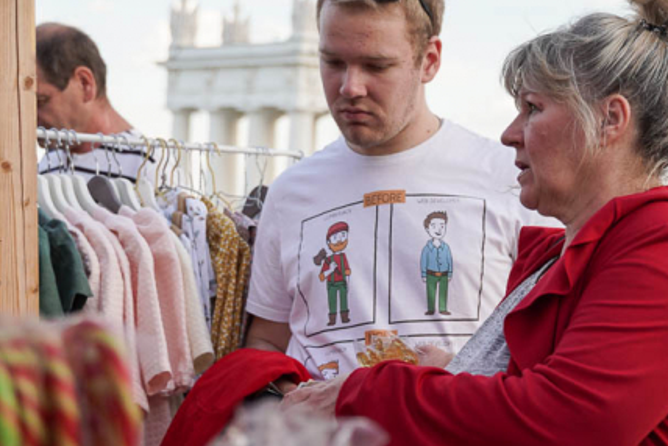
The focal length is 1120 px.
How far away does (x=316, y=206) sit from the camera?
270cm

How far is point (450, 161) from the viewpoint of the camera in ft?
8.77

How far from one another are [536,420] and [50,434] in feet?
3.22

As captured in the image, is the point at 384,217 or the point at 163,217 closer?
the point at 384,217

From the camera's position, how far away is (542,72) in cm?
198

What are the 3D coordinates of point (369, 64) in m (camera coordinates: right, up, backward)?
(0.08, 0.37, -2.62)

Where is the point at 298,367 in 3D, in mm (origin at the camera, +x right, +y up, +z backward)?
(-65, -267, -2065)

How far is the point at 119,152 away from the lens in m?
4.22

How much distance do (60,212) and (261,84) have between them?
2375 centimetres

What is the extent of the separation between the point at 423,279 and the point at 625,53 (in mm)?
782

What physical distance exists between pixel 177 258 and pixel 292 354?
3.81 ft

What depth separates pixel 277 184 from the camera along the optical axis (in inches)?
110

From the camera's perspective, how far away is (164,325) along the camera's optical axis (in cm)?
368

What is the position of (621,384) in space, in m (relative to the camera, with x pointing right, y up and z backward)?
(0.42, -0.24, -1.62)

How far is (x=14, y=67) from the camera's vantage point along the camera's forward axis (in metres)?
2.40

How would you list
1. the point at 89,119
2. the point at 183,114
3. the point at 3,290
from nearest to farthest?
the point at 3,290 → the point at 89,119 → the point at 183,114

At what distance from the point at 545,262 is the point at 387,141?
0.71 meters

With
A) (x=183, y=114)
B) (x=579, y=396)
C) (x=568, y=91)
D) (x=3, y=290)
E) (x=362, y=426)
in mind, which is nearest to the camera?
(x=362, y=426)

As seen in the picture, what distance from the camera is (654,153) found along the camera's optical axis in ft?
6.52

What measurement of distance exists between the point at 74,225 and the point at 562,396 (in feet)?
7.53

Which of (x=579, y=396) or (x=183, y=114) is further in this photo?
(x=183, y=114)

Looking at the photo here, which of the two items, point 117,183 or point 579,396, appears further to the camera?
point 117,183

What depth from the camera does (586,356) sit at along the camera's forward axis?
164 cm
